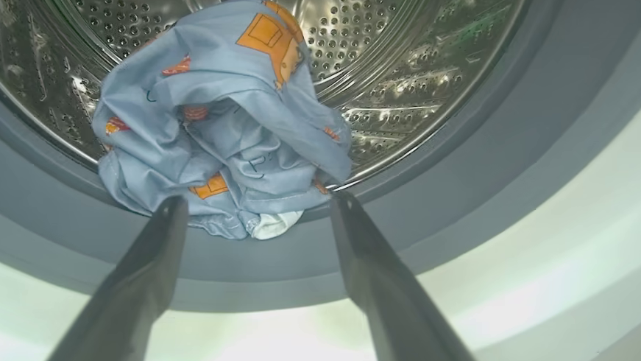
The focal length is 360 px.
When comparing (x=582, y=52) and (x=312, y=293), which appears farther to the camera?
(x=312, y=293)

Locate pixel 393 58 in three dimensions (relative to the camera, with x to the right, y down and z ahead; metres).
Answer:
(0.098, -0.162, 0.486)

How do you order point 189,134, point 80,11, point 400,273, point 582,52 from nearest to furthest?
point 400,273, point 582,52, point 189,134, point 80,11

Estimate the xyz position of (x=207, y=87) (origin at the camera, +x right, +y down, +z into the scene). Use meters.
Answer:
(-0.058, -0.049, 0.180)

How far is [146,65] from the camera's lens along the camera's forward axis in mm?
193

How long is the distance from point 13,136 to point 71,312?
0.340 ft

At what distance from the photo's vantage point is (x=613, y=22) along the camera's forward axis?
15.0 centimetres

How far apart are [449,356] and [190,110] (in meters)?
0.20

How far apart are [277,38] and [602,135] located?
0.16 m

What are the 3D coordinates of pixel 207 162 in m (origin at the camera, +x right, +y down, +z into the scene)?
(-0.073, -0.011, 0.228)

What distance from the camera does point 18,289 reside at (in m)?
0.17

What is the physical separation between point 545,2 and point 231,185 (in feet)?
0.65

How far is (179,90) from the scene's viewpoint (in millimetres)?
185

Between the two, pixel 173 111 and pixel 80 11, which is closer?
pixel 173 111

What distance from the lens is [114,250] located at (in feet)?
0.60

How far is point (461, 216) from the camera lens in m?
0.20

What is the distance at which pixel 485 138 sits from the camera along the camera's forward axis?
8.07 inches

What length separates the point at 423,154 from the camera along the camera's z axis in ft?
0.78

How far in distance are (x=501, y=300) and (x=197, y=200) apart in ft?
0.68

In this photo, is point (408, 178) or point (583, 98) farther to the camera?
point (408, 178)

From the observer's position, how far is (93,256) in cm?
17.2

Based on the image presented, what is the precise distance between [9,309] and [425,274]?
0.791 feet

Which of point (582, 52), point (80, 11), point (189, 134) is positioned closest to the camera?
point (582, 52)
